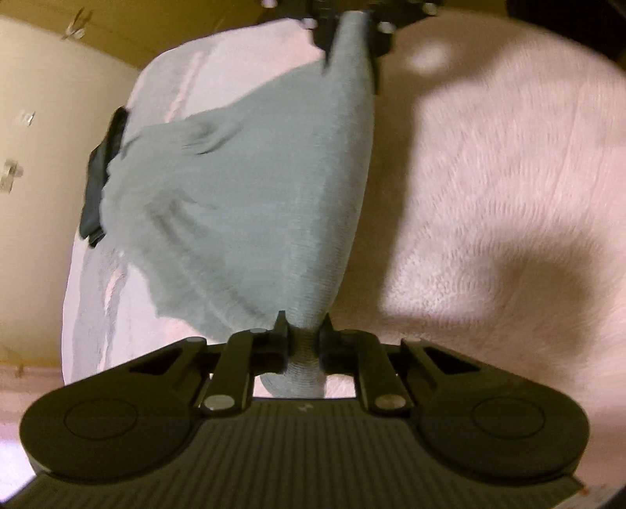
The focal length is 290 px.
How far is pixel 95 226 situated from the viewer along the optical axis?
1.767 ft

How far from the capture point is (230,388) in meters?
0.069

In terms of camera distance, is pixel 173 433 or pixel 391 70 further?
pixel 391 70

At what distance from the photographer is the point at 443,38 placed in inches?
6.98

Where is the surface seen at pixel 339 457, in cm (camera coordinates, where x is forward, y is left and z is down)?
(4.9, -0.5, 4.0)

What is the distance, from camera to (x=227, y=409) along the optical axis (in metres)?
0.061

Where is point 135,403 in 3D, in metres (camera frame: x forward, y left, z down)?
(0.056, 0.045, 0.036)

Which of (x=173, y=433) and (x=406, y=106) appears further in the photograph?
(x=406, y=106)

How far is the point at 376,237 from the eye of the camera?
198 mm

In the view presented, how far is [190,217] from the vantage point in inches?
10.66

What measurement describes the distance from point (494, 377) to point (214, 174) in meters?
0.271

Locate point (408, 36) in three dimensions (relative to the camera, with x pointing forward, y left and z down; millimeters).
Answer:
(198, -86, -207)

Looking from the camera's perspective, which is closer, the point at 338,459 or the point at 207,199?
the point at 338,459

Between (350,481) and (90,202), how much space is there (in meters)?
0.765

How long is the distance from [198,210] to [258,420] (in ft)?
0.809

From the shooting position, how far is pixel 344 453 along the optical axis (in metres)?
0.050

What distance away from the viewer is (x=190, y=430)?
5.3 cm

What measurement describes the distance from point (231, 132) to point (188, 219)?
97 mm

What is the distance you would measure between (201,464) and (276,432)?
1.8 centimetres

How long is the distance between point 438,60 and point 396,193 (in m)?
0.125

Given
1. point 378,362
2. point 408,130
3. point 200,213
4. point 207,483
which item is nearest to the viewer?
point 207,483

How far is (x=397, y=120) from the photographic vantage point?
0.651ft

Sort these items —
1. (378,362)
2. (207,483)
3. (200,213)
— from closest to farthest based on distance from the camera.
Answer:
(207,483), (378,362), (200,213)
